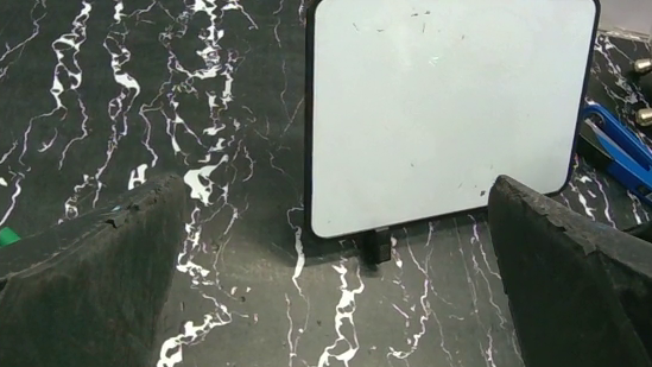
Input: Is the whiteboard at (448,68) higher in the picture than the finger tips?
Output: yes
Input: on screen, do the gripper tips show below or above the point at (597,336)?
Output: above
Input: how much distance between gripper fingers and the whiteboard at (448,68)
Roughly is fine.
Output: 31 cm
